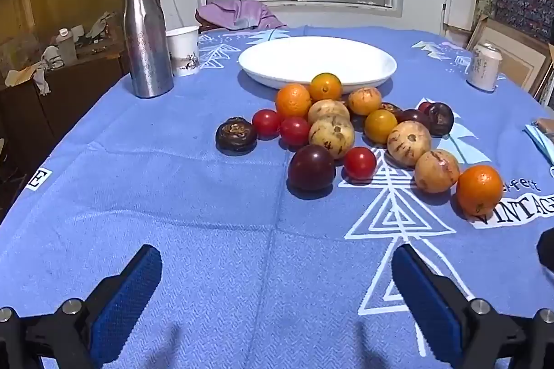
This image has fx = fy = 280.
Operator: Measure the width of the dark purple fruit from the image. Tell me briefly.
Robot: Around 1.5 inches across.
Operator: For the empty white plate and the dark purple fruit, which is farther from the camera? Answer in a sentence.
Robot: The empty white plate is deeper.
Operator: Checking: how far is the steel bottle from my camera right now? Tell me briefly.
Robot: About 14.0 inches.
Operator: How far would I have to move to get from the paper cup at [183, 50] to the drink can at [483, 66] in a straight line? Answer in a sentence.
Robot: That's roughly 22.0 inches.
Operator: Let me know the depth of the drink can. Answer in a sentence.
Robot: It's about 15.6 inches away.
